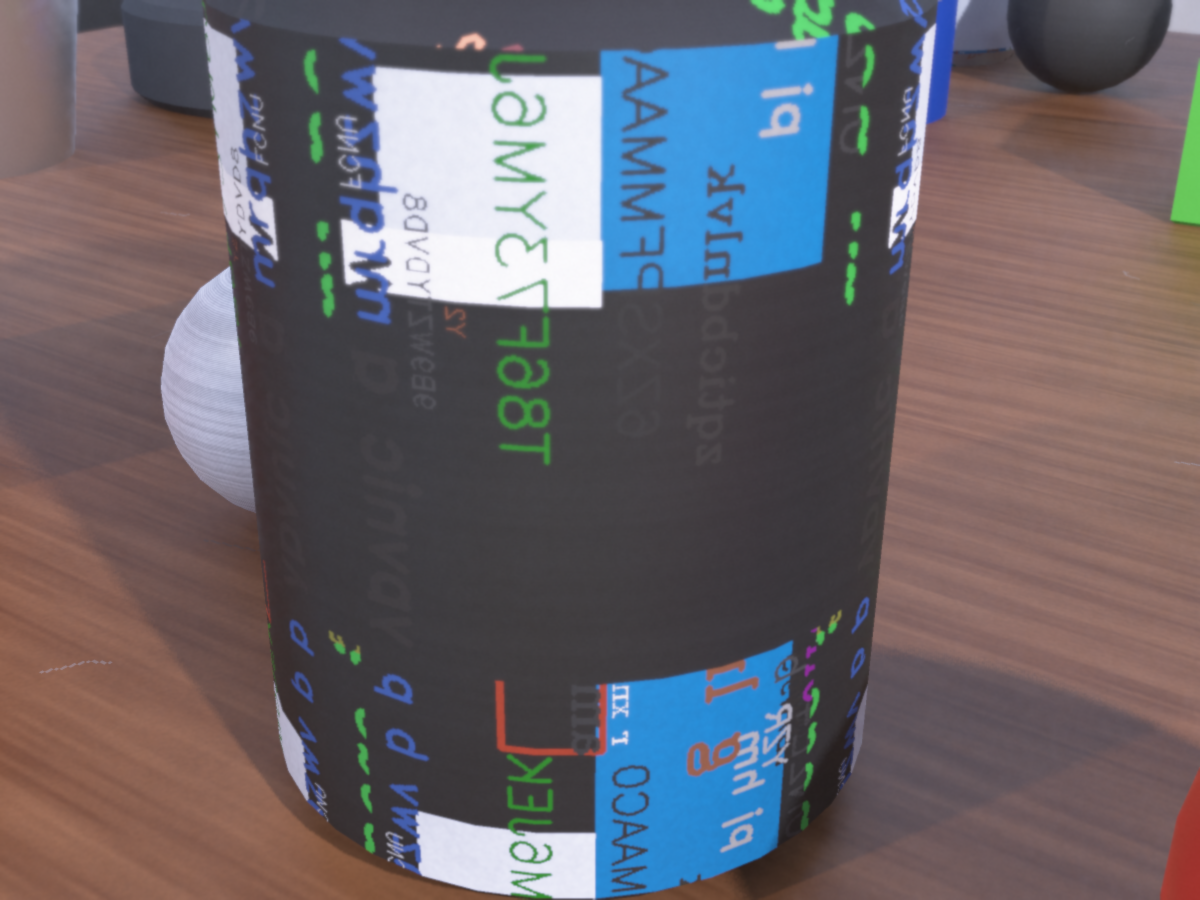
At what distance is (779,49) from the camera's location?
4.70 inches

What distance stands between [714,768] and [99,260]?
259 mm

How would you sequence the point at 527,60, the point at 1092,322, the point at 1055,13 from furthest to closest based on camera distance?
the point at 1055,13
the point at 1092,322
the point at 527,60

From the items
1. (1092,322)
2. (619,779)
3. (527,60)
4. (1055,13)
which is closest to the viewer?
(527,60)

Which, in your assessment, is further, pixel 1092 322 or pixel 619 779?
pixel 1092 322

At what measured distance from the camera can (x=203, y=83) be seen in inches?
19.05

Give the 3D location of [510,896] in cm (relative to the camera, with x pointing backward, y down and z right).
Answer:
(-15.8, 4.8, -1.0)

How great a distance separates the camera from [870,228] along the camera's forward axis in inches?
5.30

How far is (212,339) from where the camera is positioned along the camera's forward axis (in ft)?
0.707

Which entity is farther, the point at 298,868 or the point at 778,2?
the point at 298,868

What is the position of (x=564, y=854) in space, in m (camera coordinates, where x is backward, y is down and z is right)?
(-0.149, 0.041, -0.004)

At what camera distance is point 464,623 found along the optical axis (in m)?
0.139

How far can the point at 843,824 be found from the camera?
17.2cm

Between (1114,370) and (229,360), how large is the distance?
0.179 metres

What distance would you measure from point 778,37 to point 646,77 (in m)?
0.012

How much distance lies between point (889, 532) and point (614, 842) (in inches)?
3.99

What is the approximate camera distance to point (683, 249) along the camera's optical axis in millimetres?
123

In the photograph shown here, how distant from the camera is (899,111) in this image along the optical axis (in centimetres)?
13.3

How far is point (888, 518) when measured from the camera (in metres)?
0.240

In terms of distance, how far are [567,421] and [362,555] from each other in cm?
2.7

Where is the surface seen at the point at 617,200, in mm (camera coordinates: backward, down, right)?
(-120, -20, 1)

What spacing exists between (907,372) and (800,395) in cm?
16.7

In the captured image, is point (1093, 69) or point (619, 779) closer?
point (619, 779)
